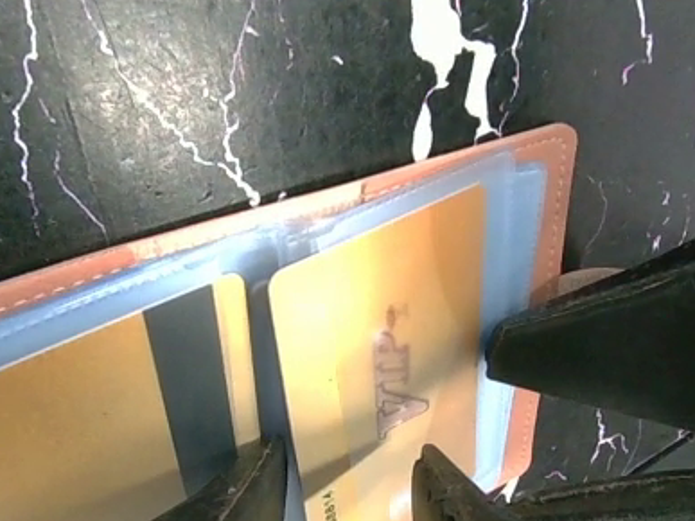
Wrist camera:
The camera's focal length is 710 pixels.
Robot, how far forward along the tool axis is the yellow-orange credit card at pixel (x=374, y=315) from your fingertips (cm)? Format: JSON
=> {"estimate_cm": 1.6}
